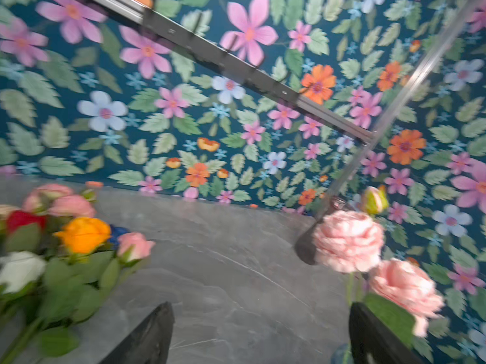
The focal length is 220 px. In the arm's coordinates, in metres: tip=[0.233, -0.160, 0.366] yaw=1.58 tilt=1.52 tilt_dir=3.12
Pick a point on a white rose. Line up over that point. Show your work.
White rose: at (21, 271)
Where the gripper would land: below the picture
Error right in the picture ≈ -0.230 m
Error up in the picture ≈ 0.161 m
Picture right, in the arm's axes = (cos(yaw), sin(yaw)) = (cos(1.58), sin(1.58)) = (-0.009, 1.000)
Picture up, in the arm's axes = (-sin(yaw), cos(yaw)) = (-1.000, -0.009)
Move = error right * picture right + error up * picture up = -0.230 * (-0.009, 1.000) + 0.161 * (-1.000, -0.009) = (-0.159, -0.231) m
Target = tip + move = (0.233, -0.160) + (-0.159, -0.231) = (0.074, -0.391) m
Length of the move = sqrt((-0.159)^2 + (-0.231)^2) = 0.280 m
Lined up before the move (within 0.02 m)? 0.280 >= 0.02, so no
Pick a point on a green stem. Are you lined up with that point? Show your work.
Green stem: at (21, 341)
Where the gripper would land: below the picture
Error right in the picture ≈ -0.186 m
Error up in the picture ≈ 0.107 m
Picture right, in the arm's axes = (cos(yaw), sin(yaw)) = (cos(1.58), sin(1.58)) = (-0.009, 1.000)
Picture up, in the arm's axes = (-sin(yaw), cos(yaw)) = (-1.000, -0.009)
Move = error right * picture right + error up * picture up = -0.186 * (-0.009, 1.000) + 0.107 * (-1.000, -0.009) = (-0.105, -0.187) m
Target = tip + move = (0.233, -0.160) + (-0.105, -0.187) = (0.128, -0.347) m
Length of the move = sqrt((-0.105)^2 + (-0.187)^2) = 0.214 m
Lined up (within 0.02 m)? 0.214 >= 0.02, so no
